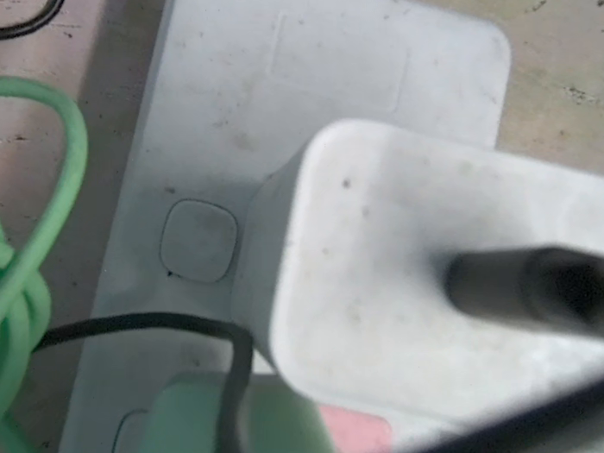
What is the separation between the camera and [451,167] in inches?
2.84

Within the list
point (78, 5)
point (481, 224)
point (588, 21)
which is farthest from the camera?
point (588, 21)

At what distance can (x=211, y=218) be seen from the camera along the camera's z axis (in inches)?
4.72

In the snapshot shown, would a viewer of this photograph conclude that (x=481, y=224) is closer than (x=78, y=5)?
Yes

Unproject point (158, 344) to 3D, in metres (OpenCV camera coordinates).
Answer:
(-0.030, 0.023, 0.118)

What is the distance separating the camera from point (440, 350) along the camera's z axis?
0.232 feet

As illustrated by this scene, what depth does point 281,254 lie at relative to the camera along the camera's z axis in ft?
0.225

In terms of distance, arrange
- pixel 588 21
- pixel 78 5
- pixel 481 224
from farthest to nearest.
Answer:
pixel 588 21 → pixel 78 5 → pixel 481 224

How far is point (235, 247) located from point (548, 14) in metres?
0.114

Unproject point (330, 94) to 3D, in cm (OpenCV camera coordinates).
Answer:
(0.5, -2.6, 12.6)

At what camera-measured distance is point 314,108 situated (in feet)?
0.412

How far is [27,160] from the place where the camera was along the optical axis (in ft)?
0.464

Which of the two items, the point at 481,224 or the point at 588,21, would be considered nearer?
the point at 481,224

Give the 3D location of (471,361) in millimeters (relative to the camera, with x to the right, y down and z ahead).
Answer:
(19, 15, 71)

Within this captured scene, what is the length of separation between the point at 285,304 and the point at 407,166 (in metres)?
0.021

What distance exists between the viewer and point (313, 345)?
2.67 inches

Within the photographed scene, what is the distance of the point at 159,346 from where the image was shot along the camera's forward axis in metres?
0.118

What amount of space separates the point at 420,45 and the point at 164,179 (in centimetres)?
6.2

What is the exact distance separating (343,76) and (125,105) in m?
0.059

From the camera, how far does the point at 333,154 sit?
6.9 cm

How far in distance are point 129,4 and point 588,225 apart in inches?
4.78
